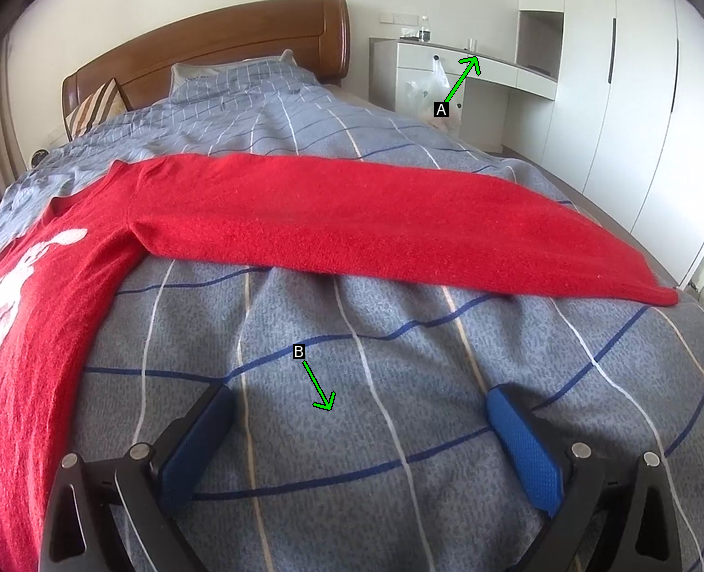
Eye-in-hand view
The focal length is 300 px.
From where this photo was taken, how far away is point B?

About 88 mm

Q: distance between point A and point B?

About 1770 mm

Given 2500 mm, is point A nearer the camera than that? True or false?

True

